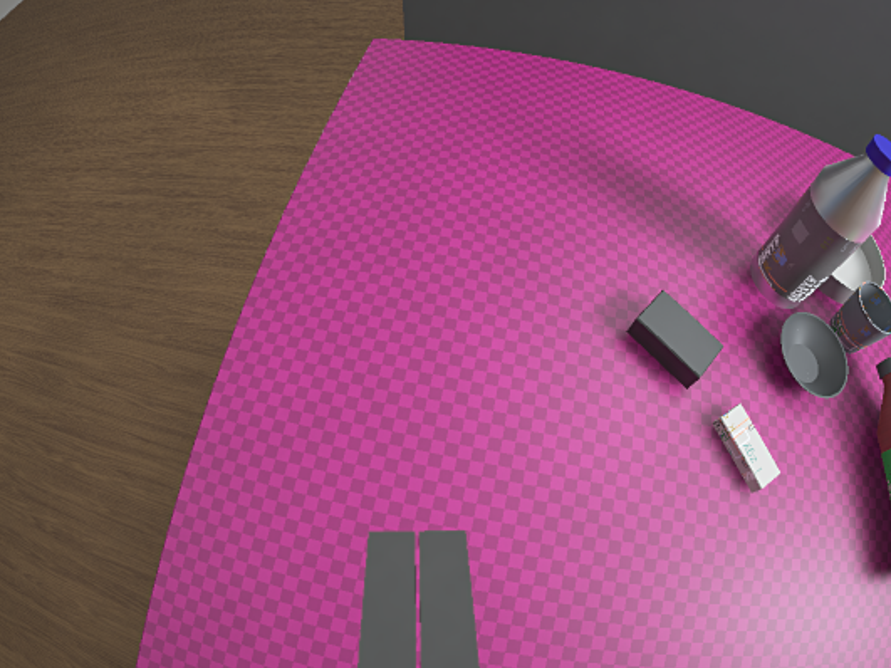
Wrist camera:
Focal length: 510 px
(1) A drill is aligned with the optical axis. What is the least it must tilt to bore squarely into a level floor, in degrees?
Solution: 27
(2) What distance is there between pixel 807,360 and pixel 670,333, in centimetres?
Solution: 15.8
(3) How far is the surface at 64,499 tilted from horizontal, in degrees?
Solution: 0
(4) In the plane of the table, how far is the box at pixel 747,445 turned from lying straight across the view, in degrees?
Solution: 63
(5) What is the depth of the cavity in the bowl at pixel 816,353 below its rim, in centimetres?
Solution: 2.0
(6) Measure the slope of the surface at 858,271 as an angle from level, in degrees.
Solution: 0
